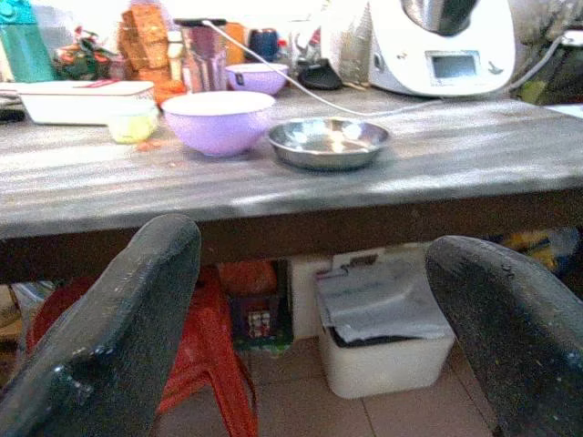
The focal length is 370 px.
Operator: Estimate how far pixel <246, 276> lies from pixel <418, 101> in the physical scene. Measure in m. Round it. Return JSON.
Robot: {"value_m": 0.62}
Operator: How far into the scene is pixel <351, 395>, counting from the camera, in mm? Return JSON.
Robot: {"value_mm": 972}
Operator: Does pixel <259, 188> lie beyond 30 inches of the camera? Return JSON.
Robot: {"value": false}
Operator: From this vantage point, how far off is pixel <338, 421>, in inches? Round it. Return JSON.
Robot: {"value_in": 36}
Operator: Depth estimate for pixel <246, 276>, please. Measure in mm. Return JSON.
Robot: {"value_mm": 1030}
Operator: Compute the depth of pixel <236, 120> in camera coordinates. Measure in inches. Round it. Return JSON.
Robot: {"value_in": 17}
